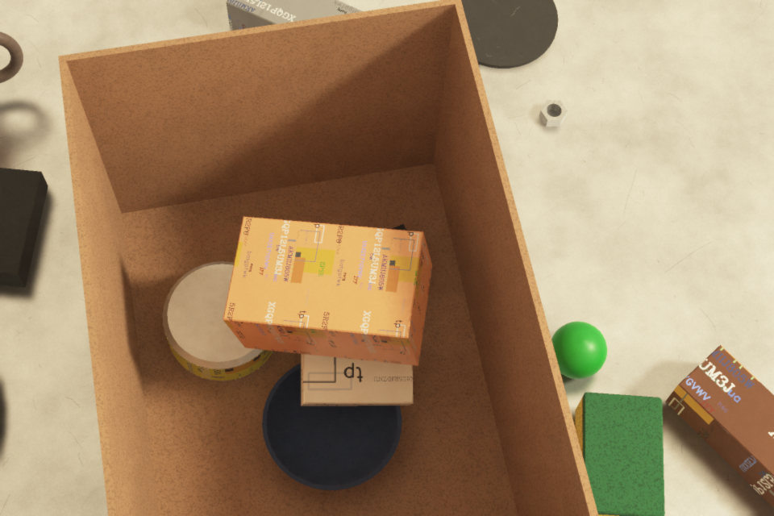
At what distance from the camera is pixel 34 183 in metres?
0.972

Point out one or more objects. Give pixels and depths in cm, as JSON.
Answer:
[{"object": "nut", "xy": [555, 107], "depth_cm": 104.0}, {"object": "bowl", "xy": [327, 437], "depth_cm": 91.7}]

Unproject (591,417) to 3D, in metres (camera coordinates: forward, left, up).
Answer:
(0.896, -0.145, -0.113)

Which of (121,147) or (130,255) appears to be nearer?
(121,147)

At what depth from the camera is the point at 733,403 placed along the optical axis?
35.43 inches

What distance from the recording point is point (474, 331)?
37.60 inches

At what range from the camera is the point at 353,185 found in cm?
100.7

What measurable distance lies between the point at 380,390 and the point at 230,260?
17.8 centimetres

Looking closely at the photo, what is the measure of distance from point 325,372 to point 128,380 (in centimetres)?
13.4

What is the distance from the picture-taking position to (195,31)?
106.5cm

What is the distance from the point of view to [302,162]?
97.2 centimetres

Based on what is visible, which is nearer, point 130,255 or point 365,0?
point 130,255

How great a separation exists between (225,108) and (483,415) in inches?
11.51

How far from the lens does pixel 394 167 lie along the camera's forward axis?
1.010 m

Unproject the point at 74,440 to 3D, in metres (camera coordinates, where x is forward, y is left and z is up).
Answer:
(0.917, 0.227, -0.133)

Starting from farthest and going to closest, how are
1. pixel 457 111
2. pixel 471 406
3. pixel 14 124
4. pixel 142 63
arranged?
1. pixel 14 124
2. pixel 471 406
3. pixel 457 111
4. pixel 142 63

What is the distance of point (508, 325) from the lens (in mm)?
821

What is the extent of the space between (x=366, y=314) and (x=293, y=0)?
1.131 feet
